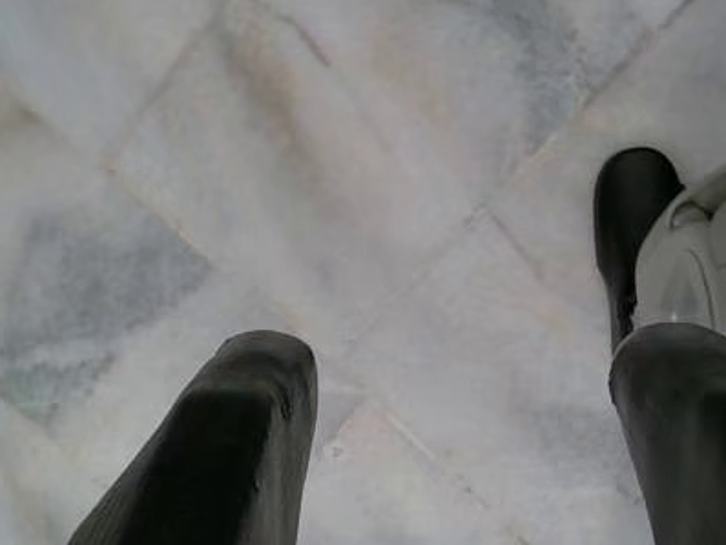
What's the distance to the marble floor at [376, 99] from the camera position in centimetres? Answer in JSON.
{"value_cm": 62.6}
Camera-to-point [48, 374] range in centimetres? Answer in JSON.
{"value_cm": 73.3}
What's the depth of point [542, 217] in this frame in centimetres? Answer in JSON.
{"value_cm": 60.6}
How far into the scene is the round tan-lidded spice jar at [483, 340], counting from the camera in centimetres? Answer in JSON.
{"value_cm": null}
